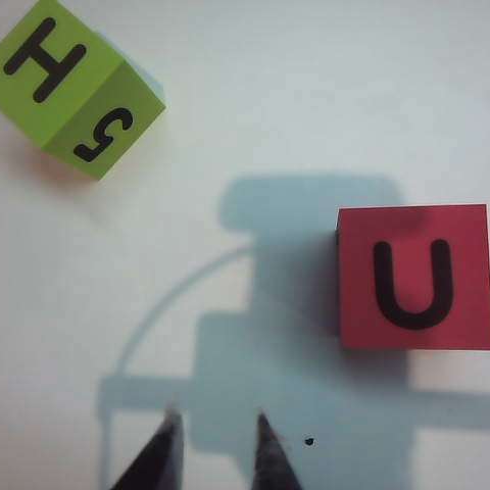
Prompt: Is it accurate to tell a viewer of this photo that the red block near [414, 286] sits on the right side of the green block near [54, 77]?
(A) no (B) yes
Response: (B)

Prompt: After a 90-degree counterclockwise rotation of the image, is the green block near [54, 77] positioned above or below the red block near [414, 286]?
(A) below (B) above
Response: (A)

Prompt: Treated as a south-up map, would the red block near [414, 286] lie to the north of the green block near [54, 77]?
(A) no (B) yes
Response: (B)

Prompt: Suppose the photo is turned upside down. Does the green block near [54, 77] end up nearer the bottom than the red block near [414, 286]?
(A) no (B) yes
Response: (B)

